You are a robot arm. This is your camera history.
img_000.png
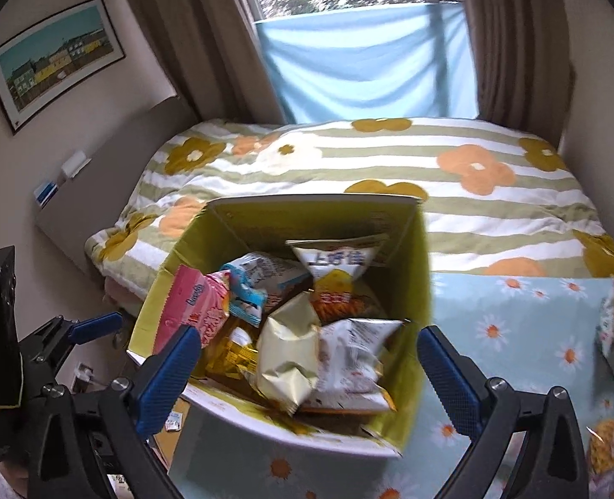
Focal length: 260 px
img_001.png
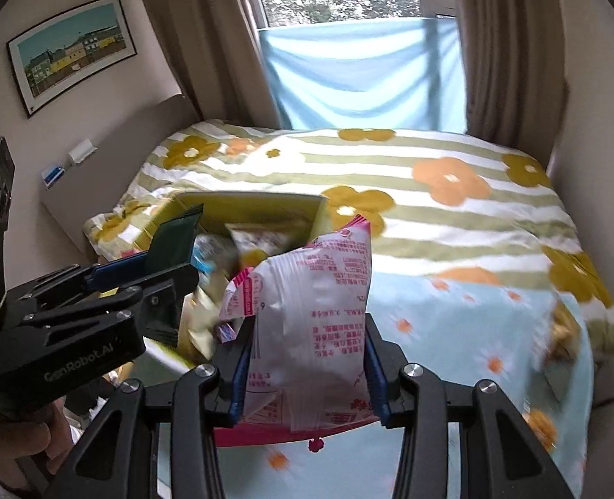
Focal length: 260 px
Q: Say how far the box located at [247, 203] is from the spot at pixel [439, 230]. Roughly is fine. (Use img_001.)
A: 55 cm
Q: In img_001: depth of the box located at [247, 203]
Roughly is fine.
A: 39 cm
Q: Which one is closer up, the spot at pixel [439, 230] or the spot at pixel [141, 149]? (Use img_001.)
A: the spot at pixel [439, 230]
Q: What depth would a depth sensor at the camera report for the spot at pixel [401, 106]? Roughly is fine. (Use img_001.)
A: 122 cm
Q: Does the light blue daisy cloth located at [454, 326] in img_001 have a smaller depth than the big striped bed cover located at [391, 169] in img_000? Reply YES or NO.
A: YES
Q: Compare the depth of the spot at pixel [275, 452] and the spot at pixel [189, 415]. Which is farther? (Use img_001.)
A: the spot at pixel [275, 452]
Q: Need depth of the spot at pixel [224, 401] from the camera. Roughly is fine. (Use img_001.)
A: 7 cm
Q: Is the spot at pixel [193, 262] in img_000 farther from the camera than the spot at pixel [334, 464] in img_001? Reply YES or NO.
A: YES
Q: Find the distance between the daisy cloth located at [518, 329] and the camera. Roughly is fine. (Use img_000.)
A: 25 cm
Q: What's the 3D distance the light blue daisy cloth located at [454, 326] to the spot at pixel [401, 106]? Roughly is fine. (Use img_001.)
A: 132 cm
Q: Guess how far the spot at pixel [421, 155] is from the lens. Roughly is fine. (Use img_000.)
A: 83 cm
